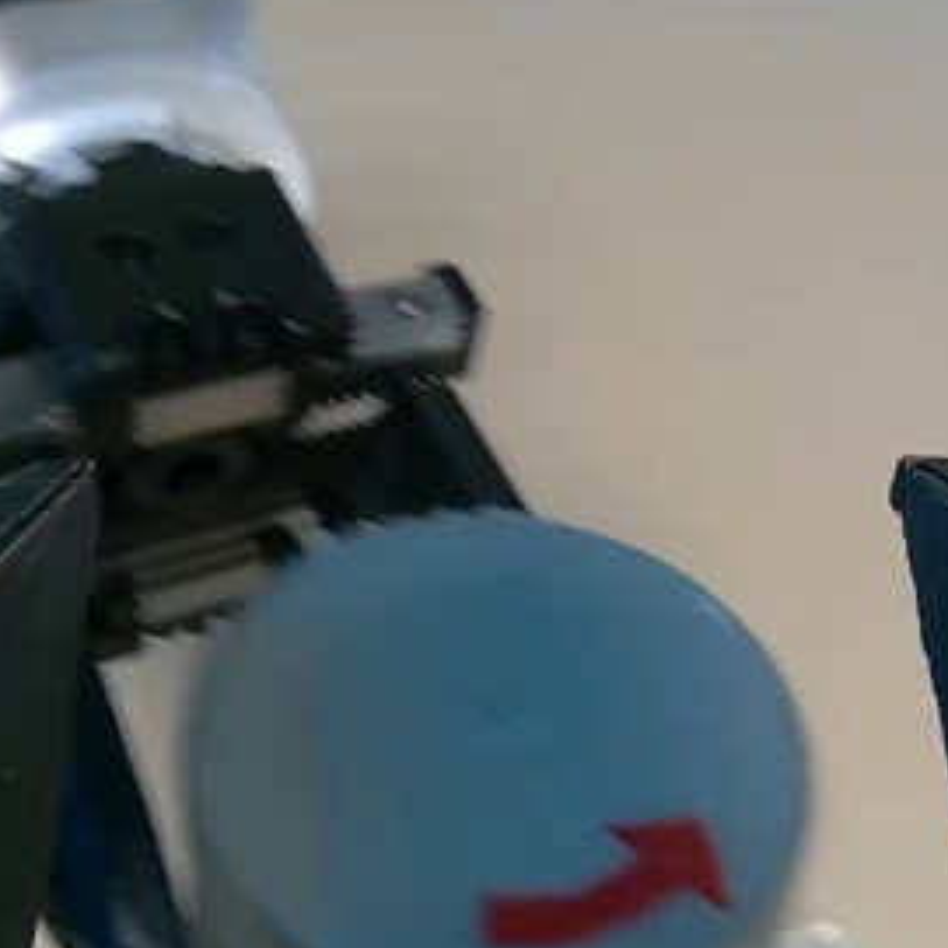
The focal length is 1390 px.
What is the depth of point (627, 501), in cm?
40.2
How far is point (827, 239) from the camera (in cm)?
50.1
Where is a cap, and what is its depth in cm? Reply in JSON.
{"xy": [498, 757], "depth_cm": 11.1}
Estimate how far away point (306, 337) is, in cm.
16.4
